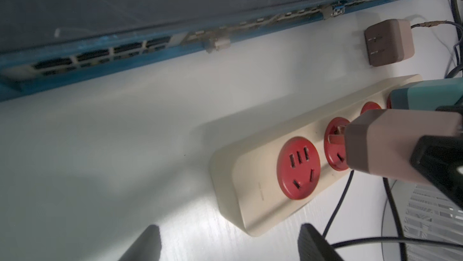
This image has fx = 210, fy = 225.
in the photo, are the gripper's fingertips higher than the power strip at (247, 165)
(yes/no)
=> No.
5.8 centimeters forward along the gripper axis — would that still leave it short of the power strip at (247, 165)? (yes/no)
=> No.
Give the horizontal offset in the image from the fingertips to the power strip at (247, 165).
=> Roughly 0.010 meters to the right for the power strip at (247, 165).
